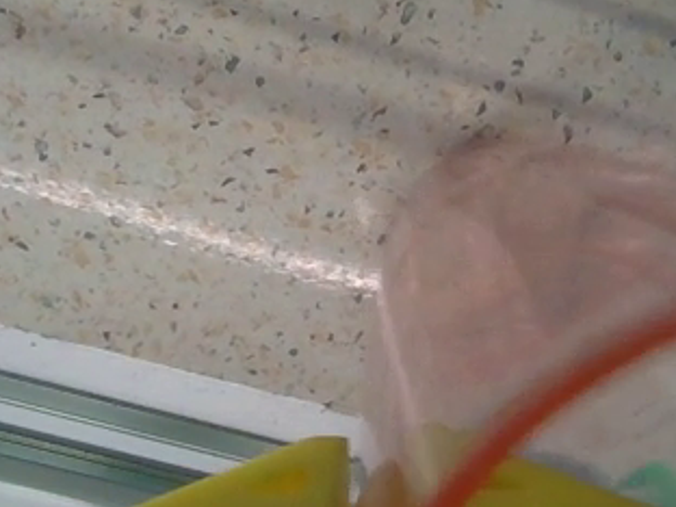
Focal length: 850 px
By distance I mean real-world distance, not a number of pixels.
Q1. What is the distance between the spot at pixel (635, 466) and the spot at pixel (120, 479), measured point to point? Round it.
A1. The 3D distance between the spot at pixel (635, 466) and the spot at pixel (120, 479) comes to 14 centimetres.

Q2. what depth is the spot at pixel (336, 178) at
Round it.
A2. From the lens, the spot at pixel (336, 178) is about 20 centimetres away.

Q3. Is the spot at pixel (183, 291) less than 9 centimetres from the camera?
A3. no

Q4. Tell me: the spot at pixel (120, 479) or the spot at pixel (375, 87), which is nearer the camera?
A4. Comparing the spot at pixel (120, 479) and the spot at pixel (375, 87), the smaller distance from the camera belongs to the spot at pixel (375, 87).

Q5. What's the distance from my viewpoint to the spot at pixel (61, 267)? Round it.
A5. From the viewpoint of this photo, the spot at pixel (61, 267) is 21 centimetres away.

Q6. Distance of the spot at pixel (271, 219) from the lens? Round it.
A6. The depth of the spot at pixel (271, 219) is 20 centimetres.

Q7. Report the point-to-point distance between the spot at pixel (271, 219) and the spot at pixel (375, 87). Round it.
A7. Taking depth into account, the spot at pixel (271, 219) and the spot at pixel (375, 87) are 4 centimetres apart.

